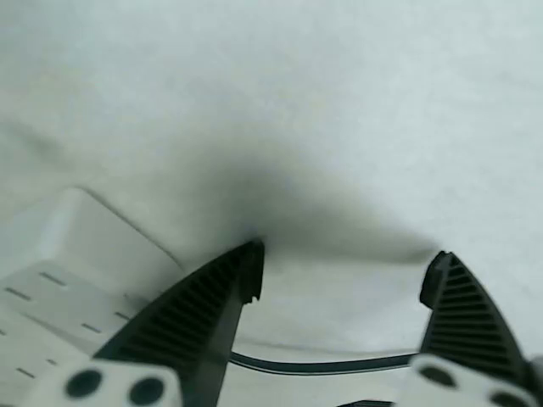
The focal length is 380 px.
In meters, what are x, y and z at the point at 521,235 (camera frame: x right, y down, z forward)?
(0.086, 0.013, 0.130)

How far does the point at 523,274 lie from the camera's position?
147 millimetres

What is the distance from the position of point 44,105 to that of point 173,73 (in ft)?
0.115

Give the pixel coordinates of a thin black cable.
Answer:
[322, 367]

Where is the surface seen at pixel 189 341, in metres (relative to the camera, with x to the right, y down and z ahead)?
(-0.018, 0.033, 0.090)

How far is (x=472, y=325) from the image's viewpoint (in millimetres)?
85

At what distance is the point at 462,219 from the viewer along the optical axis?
0.411ft

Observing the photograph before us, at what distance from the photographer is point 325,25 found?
79 millimetres

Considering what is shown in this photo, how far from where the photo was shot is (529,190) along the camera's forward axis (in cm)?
11.3

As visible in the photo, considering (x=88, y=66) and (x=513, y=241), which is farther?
(x=513, y=241)

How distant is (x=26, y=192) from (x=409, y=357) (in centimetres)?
18.2

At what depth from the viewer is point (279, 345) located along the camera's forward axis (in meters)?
0.196

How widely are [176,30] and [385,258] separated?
0.104 metres

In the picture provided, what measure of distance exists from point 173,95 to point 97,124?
23 mm

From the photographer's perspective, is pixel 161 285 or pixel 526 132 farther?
pixel 161 285

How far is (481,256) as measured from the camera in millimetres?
140

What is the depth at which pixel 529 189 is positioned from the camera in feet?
0.370

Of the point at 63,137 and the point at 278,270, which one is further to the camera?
the point at 278,270
